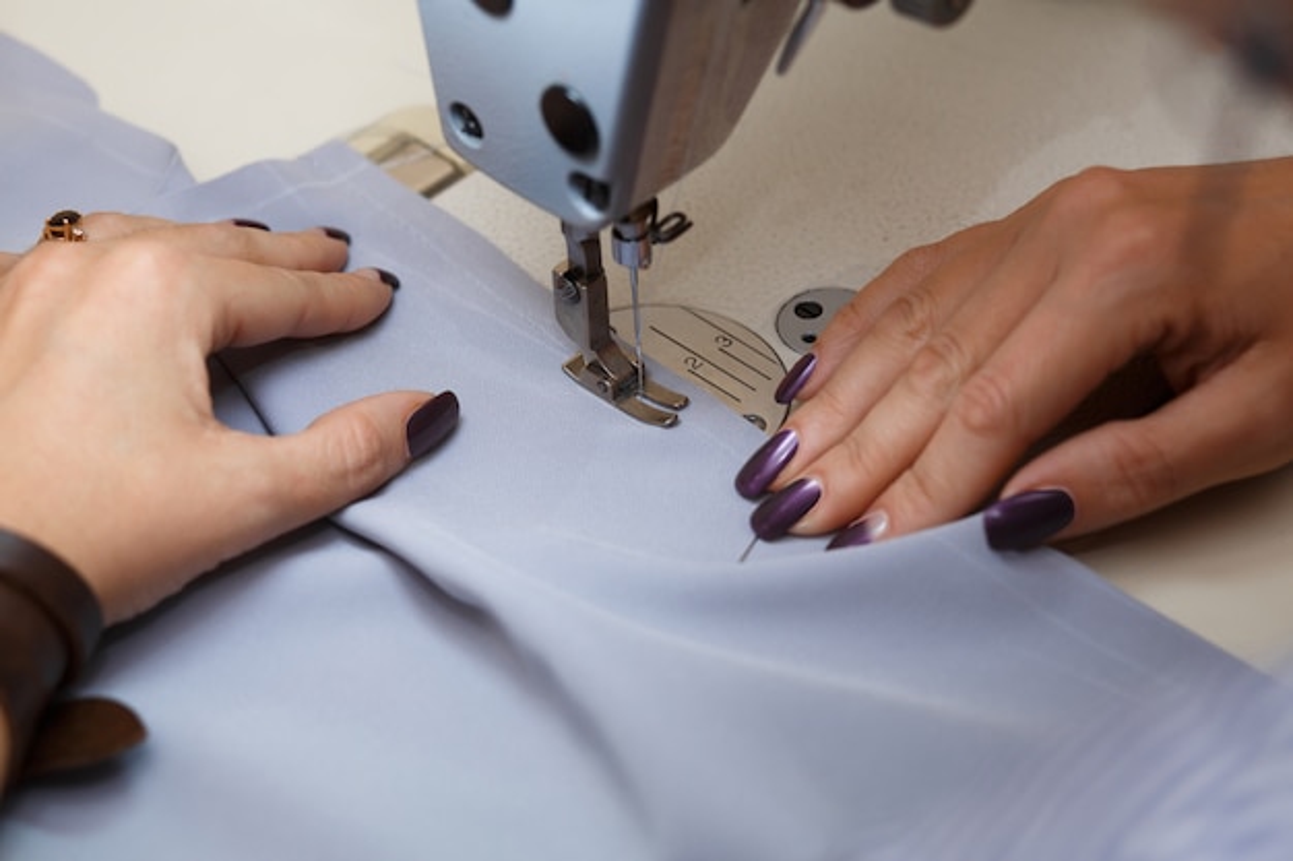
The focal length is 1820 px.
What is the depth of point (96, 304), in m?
0.289
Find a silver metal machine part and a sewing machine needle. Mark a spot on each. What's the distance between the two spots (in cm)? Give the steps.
Silver metal machine part: at (602, 339), depth ≈ 31.3 cm
Sewing machine needle: at (637, 327), depth ≈ 31.1 cm
Offset across the image ≈ 0.6 cm
Depth offset = 31.3 − 31.1 = 0.2 cm
Distance = √(offset across the image² + depth offset²) = √(0.6² + 0.2²) = 0.6 cm
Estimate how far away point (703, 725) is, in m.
0.261
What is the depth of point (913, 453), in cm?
29.7
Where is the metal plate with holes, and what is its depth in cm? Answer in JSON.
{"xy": [713, 358], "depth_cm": 33.3}
